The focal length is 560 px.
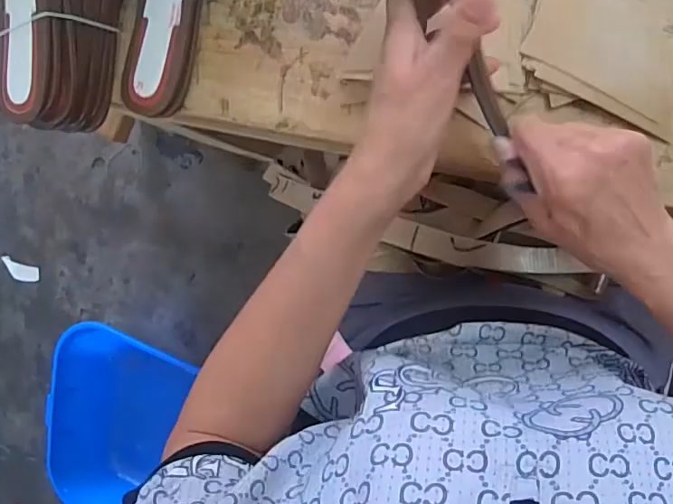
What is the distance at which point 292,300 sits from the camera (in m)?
0.316

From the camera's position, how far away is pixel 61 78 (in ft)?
1.200

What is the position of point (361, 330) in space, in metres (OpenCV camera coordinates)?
(0.021, 0.068, 0.482)

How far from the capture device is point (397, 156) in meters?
0.289

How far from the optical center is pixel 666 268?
0.282 metres

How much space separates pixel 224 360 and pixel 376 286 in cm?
20.8

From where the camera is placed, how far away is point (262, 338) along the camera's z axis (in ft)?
1.055

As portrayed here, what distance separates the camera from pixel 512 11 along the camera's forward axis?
0.381 metres

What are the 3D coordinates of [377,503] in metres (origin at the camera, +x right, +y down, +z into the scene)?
(0.014, 0.108, 0.219)

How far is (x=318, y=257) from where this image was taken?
310 mm

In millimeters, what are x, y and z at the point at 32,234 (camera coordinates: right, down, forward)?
(-827, -19, 1349)

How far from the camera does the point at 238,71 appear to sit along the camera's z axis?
42.7 cm

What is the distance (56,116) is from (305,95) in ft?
0.647

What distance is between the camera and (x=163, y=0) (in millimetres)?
397
